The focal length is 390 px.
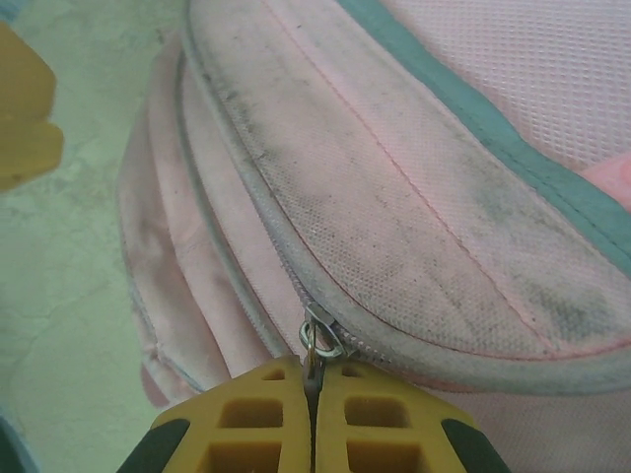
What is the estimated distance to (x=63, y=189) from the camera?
307 mm

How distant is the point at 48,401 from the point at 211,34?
255 mm

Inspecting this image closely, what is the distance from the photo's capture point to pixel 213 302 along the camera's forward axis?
5.59 inches

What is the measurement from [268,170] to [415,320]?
57 millimetres

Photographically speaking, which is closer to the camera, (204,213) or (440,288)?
(440,288)

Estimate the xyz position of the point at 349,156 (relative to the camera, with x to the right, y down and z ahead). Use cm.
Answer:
(1.0, -2.2, 11.1)

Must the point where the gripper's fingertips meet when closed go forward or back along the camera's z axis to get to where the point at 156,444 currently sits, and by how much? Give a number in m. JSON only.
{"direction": "back", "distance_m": 0.037}

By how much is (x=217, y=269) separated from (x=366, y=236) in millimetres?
68

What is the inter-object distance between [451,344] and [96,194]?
0.29 meters

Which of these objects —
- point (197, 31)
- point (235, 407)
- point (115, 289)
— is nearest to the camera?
point (235, 407)

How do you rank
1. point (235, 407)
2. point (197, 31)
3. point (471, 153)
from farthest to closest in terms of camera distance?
point (197, 31), point (471, 153), point (235, 407)

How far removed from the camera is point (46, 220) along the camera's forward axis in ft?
1.00

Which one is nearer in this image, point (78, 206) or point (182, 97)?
point (182, 97)

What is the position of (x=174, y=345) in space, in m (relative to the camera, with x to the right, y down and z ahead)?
(-0.052, 0.041, 0.143)

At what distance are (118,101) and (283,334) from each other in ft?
0.93

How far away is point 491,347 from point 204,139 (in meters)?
0.12

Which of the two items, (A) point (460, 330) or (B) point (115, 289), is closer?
(A) point (460, 330)

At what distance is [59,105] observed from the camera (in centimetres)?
34.1

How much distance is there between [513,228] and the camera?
0.09 m

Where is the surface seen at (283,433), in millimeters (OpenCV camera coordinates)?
(-5, 31, 61)

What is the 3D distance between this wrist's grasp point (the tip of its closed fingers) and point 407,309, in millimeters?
27

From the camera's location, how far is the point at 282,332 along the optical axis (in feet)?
0.37

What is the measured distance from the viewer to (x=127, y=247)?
6.51 inches

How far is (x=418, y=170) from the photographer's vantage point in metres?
0.10

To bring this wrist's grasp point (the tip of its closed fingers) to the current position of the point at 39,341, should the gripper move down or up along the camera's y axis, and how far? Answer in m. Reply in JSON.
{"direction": "down", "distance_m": 0.042}

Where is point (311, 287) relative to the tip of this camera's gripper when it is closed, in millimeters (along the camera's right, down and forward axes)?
(-1, -21, 1)

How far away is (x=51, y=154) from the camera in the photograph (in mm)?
141
